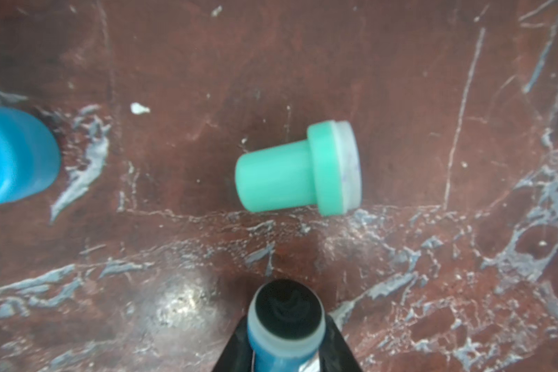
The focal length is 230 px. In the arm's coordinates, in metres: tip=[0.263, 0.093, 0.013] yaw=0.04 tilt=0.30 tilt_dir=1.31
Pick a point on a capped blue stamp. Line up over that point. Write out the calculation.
Capped blue stamp: at (278, 371)
Spot straight below the gripper: (286, 327)
Error right in the image ≈ -0.005 m
Error up in the image ≈ 0.001 m
Image right, in the arm's axes = (cos(yaw), sin(yaw)) = (cos(0.04), sin(0.04)) = (0.999, 0.040)
Image up, in the arm's axes = (-sin(yaw), cos(yaw)) = (-0.040, 0.999)
Move = error right · image right + error up · image up = -0.005 · (0.999, 0.040) + 0.001 · (-0.040, 0.999) = (-0.005, 0.001) m
Target = tip + move = (0.263, 0.093) + (-0.005, 0.001) = (0.258, 0.094) m
Length of the move = √((-0.005)² + 0.001²) = 0.005 m
Lined up already (within 0.02 m)? 0.005 < 0.02, so yes
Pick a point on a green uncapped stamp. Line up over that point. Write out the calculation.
Green uncapped stamp: at (297, 169)
Spot straight below the gripper: (286, 327)
Error right in the image ≈ 0.000 m
Error up in the image ≈ 0.061 m
Image right, in the arm's axes = (cos(yaw), sin(yaw)) = (cos(0.04), sin(0.04)) = (0.999, 0.040)
Image up, in the arm's axes = (-sin(yaw), cos(yaw)) = (-0.040, 0.999)
Move = error right · image right + error up · image up = 0.000 · (0.999, 0.040) + 0.061 · (-0.040, 0.999) = (-0.002, 0.061) m
Target = tip + move = (0.263, 0.093) + (-0.002, 0.061) = (0.261, 0.154) m
Length of the move = √((-0.002)² + 0.061²) = 0.061 m
Lined up already (within 0.02 m)? 0.061 ≥ 0.02, so no
